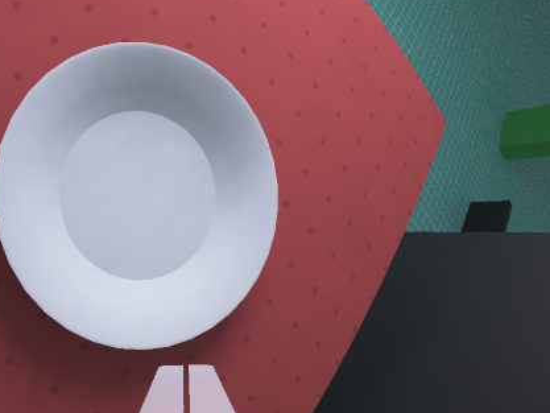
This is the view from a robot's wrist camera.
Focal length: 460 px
the spot at (397, 155) camera range: 50 cm
closer to viewer the plate at (135, 195) vs the spot at (496, 65): the plate at (135, 195)
the spot at (511, 127) depth from viewpoint: 221 cm
shallower of the spot at (476, 194) and the spot at (131, 276): the spot at (131, 276)
range to the spot at (201, 288): 33 cm
